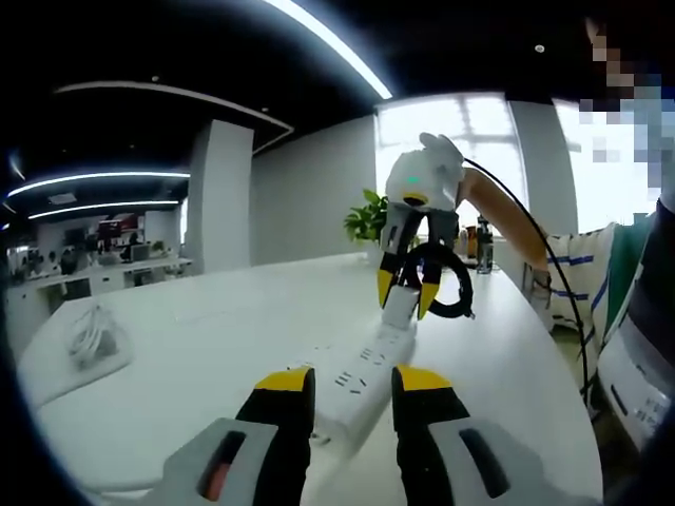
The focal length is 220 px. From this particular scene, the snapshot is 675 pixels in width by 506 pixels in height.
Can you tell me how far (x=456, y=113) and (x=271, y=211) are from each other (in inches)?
117.66

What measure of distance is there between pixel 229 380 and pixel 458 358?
24.4 cm

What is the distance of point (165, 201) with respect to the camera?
392.4 cm

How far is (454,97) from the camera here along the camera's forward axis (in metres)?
1.730

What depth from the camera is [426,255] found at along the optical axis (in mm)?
264

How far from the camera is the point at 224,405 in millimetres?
141

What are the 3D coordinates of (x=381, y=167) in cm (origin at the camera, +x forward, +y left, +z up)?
(234.0, -38.9, 108.8)

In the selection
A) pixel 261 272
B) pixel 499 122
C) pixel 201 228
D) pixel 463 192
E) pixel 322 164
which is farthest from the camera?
pixel 322 164

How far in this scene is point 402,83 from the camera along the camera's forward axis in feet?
6.121

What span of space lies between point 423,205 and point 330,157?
9.183 feet

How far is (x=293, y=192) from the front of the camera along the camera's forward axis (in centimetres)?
309.4

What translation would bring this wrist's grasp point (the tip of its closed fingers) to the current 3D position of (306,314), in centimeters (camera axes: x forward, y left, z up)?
(26.7, 7.1, -4.3)

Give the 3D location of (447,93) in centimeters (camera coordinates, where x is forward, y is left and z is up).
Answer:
(174.3, -111.9, 188.7)

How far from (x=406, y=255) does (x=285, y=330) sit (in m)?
0.207

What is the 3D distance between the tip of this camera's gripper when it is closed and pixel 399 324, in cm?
14.3

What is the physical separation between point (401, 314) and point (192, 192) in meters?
3.035

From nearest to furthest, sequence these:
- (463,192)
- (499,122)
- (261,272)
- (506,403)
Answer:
(506,403) < (463,192) < (261,272) < (499,122)

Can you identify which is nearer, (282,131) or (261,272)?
(261,272)

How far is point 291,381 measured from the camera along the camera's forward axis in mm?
85

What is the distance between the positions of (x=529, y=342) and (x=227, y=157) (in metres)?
3.076

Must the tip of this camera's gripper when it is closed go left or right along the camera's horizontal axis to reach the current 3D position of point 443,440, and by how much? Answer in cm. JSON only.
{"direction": "right", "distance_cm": 3.2}

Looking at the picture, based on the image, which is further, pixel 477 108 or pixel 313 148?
pixel 313 148

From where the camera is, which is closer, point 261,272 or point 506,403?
point 506,403

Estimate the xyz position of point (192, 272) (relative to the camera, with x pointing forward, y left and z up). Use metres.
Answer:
(2.406, 2.019, -0.121)

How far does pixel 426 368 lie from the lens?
20.1 cm

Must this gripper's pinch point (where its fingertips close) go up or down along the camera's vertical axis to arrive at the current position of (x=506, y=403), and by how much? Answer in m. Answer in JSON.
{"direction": "down", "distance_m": 0.065}

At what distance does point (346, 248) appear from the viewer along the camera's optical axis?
270.4cm
